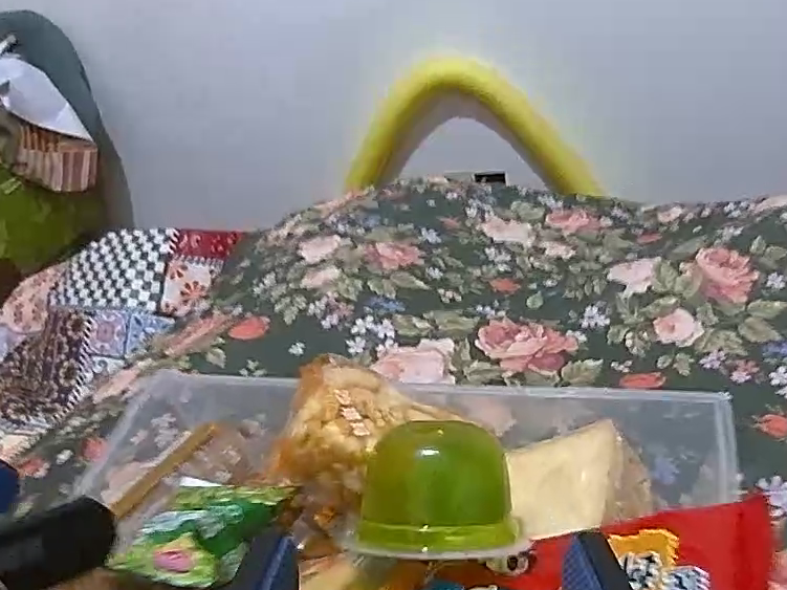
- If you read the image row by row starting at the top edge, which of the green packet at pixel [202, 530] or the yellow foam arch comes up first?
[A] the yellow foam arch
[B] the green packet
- A
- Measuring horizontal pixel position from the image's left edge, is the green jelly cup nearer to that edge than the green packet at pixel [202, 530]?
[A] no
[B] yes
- A
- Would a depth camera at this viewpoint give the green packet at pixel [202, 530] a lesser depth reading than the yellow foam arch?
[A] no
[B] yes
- B
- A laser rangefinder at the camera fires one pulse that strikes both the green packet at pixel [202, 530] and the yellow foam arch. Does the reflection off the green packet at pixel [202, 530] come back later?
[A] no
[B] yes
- A
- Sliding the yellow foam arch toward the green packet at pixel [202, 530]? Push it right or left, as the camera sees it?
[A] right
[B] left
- B
